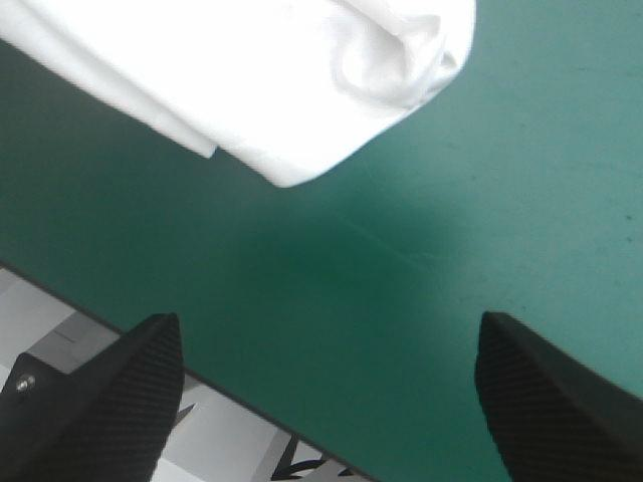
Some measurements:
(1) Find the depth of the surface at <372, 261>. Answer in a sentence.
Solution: The surface at <372, 261> sits 19.7 centimeters from the camera.
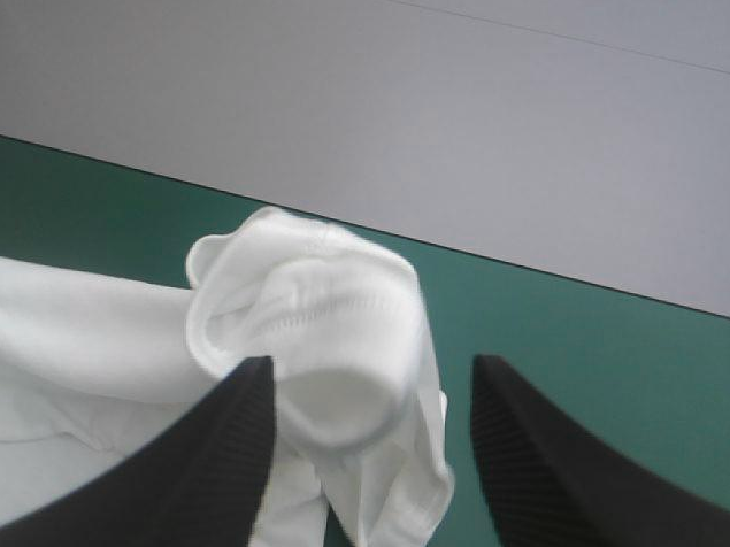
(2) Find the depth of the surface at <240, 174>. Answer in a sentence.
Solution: The surface at <240, 174> sits 39.2 centimeters from the camera.
